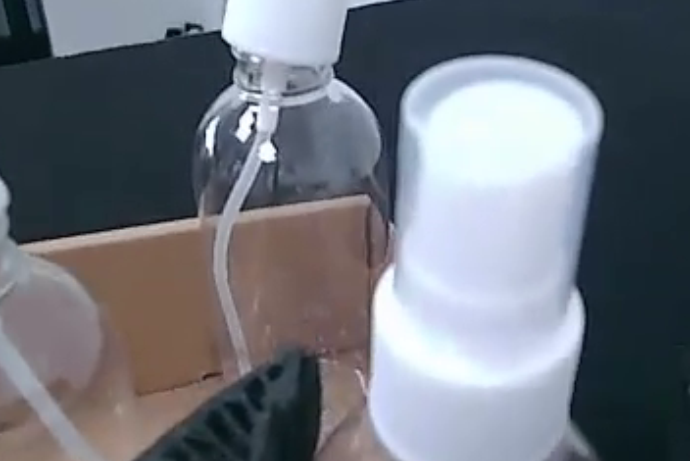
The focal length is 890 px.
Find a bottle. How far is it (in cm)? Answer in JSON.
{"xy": [289, 134], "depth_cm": 17.5}
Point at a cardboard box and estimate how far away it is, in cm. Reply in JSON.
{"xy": [147, 271], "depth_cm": 22.3}
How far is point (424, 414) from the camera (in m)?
0.103
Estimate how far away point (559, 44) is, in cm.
42.8
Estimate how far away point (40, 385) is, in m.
0.126
